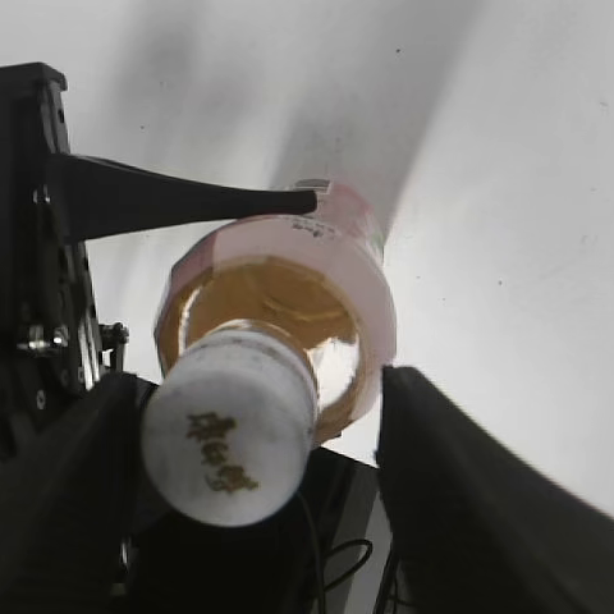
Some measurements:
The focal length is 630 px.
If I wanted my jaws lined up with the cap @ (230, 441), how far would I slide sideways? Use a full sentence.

The lateral move that lines the hand up with the cap @ (230, 441) is 0.5 cm to the left.

